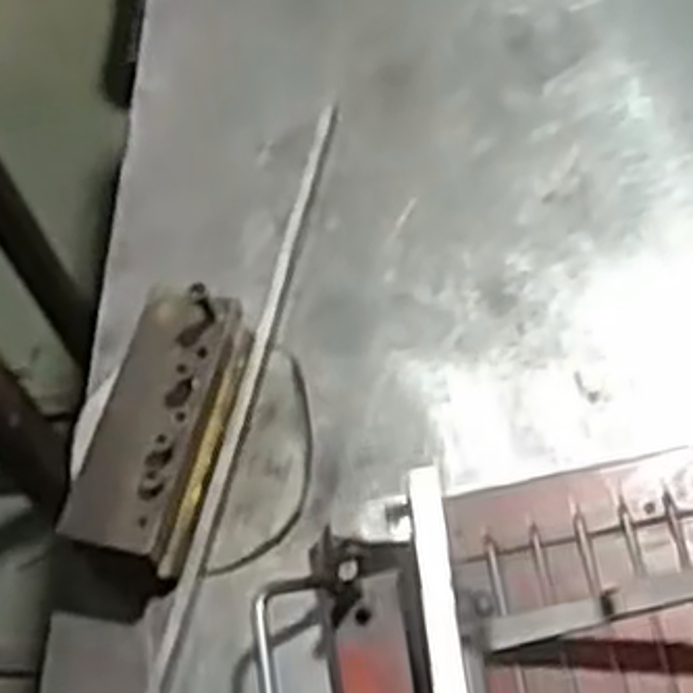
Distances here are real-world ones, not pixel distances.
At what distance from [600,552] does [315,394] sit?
0.499 feet

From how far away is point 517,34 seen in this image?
2.396ft

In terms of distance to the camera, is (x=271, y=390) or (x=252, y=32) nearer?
(x=271, y=390)

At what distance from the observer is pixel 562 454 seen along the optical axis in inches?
24.70

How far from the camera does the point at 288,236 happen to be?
0.694m

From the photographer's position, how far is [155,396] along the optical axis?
0.614 meters

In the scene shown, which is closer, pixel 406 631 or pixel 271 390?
pixel 406 631

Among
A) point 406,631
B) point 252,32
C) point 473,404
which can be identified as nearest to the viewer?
point 406,631

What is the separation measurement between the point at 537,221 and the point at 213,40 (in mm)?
203

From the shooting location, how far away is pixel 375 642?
1.943 feet

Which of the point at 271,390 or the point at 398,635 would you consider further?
the point at 271,390

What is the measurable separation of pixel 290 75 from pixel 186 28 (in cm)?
6.5

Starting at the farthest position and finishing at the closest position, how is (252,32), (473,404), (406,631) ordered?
(252,32)
(473,404)
(406,631)

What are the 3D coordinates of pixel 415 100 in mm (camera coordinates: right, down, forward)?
(36, -128, 719)

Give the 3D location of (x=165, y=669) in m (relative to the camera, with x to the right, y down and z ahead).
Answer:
(-0.075, 0.135, 0.610)

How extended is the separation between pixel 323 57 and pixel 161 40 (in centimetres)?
8.8

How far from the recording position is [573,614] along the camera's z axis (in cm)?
58.2

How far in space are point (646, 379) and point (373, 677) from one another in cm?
18.1

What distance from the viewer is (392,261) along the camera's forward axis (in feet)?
2.239

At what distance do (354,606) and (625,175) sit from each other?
254 mm

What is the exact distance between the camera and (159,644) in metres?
0.616

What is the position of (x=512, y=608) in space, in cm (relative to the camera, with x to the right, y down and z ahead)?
(6.9, 10.8, 58.6)

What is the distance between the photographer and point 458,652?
56.5 centimetres
